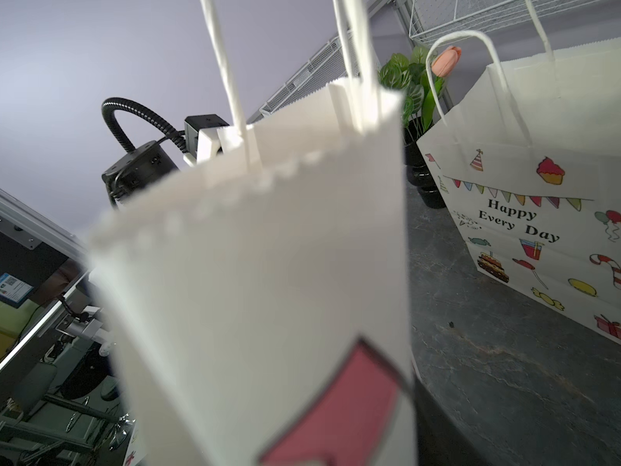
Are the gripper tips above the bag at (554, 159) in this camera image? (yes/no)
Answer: no
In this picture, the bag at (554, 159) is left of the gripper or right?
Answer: right
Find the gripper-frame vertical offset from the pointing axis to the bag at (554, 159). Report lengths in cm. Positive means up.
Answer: 3.9
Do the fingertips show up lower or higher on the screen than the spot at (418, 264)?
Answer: lower
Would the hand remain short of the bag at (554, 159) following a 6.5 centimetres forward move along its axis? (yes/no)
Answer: yes
